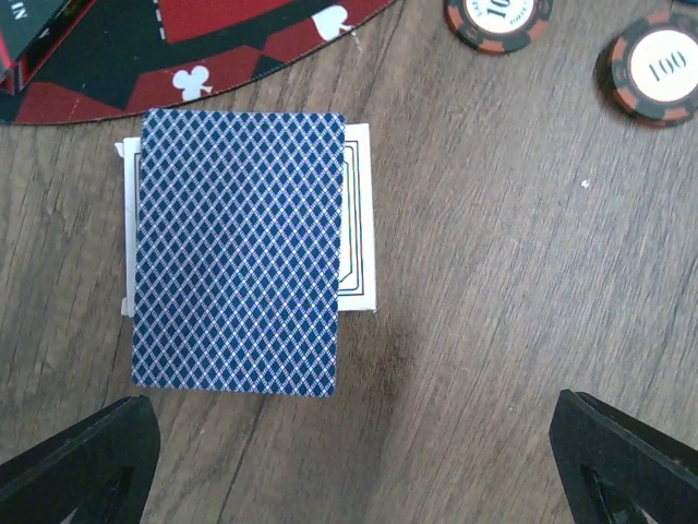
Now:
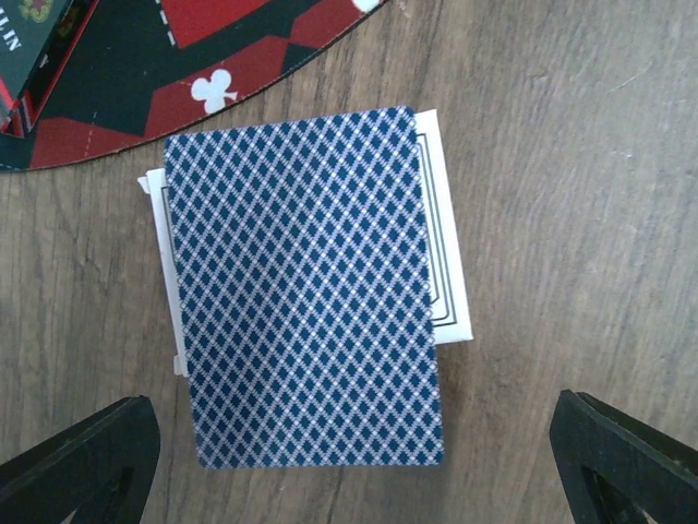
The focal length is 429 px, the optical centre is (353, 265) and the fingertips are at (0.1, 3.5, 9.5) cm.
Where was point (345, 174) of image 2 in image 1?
[286, 158]
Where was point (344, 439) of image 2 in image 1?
[257, 370]
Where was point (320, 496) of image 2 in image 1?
[234, 441]
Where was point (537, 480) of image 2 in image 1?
[419, 441]
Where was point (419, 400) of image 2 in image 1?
[320, 343]
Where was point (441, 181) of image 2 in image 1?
[365, 181]
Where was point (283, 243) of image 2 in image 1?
[229, 206]
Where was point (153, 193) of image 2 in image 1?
[126, 157]
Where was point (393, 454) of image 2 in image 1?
[295, 386]
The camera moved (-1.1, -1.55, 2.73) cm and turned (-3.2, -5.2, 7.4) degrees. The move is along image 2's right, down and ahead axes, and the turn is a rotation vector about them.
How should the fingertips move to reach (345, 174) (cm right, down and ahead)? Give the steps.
Same point in image 1: (286, 158)
Lens distortion: small
With the camera's turn undone = (286, 158) rotated by (3.2, 5.2, -7.4) degrees = (310, 141)
Shift in x = 310 - 345 = -35 px
Pixels from centre = 310 - 353 = -43 px
Depth = (focal length × move right - pixels from centre × move ahead) / shift = (429 × (-1.1) - (-43) × 2.73) / (-35) = (-471.9 - (-117.39)) / (-35) = -354.51 / (-35) = 10.1 cm
Right of the camera = (x - centre x) × depth / focal length = (345 - 353) × 10.1 / 429 = -0.2 cm
Down from the camera = (y - centre y) × depth / focal length = (174 - 265) × 10.1 / 429 = -2.1 cm
Offset = (right, down, depth) - fingertips = (-0.2, -2.1, 10.1) - (0.1, 3.5, 9.5) = (-0.3, -5.6, 0.6) cm
Between the fingers? no
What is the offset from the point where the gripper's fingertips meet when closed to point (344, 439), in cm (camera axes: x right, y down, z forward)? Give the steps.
Same point in image 1: (257, 370)
Lens distortion: small
With the camera's turn undone = (257, 370) rotated by (3.2, 5.2, -7.4) degrees = (310, 352)
Shift in y = 352 - 439 = -87 px
Pixels from centre = 352 - 265 = 87 px
Depth = (focal length × move down - pixels from centre × move ahead) / shift = (429 × (-1.55) - 87 × 2.73) / (-87) = (-664.95 - 237.51) / (-87) = -902.46 / (-87) = 10.4 cm
Right of the camera = (x - centre x) × depth / focal length = (344 - 353) × 10.4 / 429 = -0.2 cm
Down from the camera = (y - centre y) × depth / focal length = (439 - 265) × 10.4 / 429 = 4.2 cm
Offset = (right, down, depth) - fingertips = (-0.2, 4.2, 10.4) - (0.1, 3.5, 9.5) = (-0.3, 0.7, 0.9) cm
Between the fingers? maybe
